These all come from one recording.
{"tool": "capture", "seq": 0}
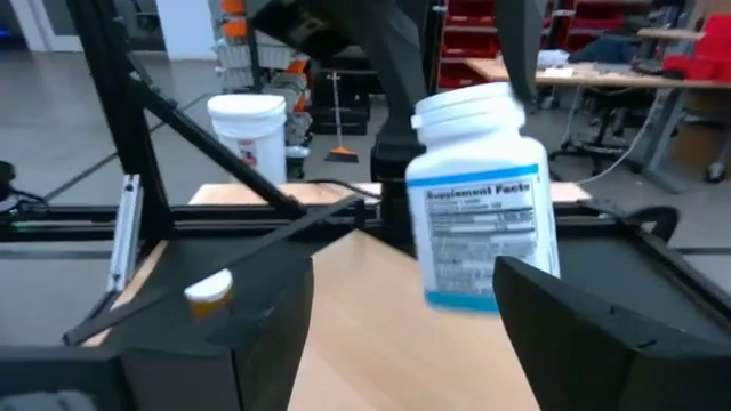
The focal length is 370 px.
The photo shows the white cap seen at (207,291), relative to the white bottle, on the left.
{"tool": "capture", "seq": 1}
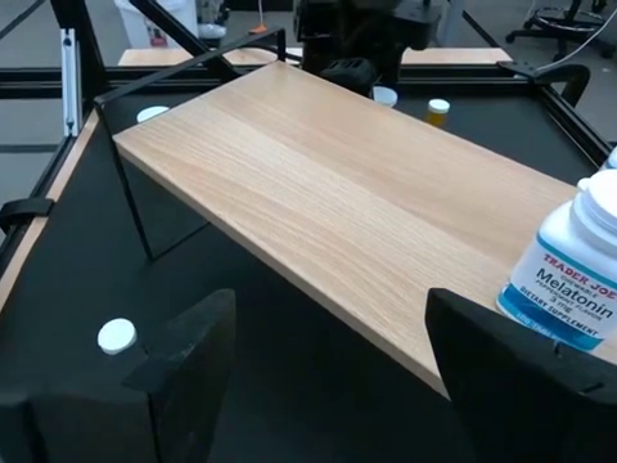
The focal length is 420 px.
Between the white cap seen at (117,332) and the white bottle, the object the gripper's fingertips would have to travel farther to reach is the white cap.
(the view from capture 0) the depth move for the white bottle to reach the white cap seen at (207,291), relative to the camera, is farther
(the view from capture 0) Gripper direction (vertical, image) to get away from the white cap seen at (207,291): up.
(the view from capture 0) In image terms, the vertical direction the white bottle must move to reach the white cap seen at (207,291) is down.
